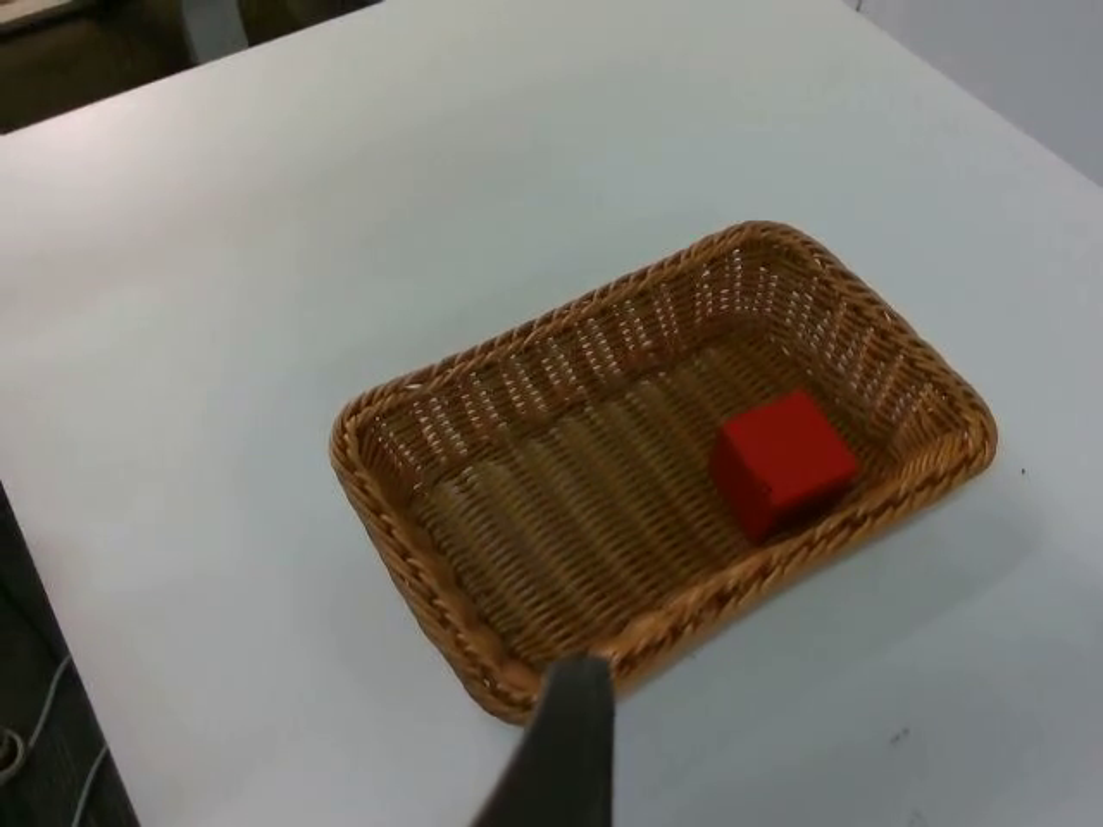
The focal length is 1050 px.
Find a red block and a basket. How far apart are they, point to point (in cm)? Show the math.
Red block: at (779, 466), depth ≈ 49.6 cm
Basket: at (526, 481), depth ≈ 55.2 cm
Gap in the image plane ≈ 12.1 cm
Depth gap = 55.2 - 49.6 = 5.6 cm
Total distance = √(gap in the image plane² + depth gap²) = √(12.1² + 5.6²) = 13.3 cm
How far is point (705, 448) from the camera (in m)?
0.566
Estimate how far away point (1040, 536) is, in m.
0.551
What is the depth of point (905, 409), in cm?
55.3
